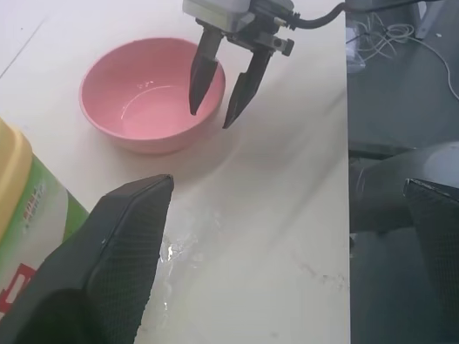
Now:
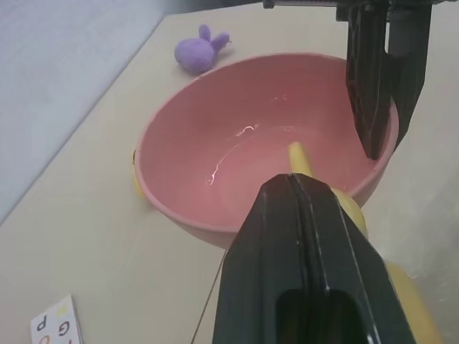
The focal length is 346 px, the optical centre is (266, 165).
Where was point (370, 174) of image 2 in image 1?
moved
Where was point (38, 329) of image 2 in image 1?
out of view
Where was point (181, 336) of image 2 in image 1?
out of view
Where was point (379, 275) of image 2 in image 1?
on the gripper
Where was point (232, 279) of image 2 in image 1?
on the gripper
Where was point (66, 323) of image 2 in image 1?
out of view
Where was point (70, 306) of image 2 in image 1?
out of view
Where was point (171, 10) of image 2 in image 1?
out of view
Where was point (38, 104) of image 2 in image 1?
out of view
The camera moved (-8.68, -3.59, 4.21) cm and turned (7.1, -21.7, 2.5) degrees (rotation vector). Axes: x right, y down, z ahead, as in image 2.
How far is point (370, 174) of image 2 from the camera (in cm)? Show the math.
Match in image 1: it moved, so can't triangulate
Depth by eye: about 14.1 cm
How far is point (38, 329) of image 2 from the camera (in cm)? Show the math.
Match in image 1: out of view, so can't triangulate
Depth by eye: about 34.8 cm
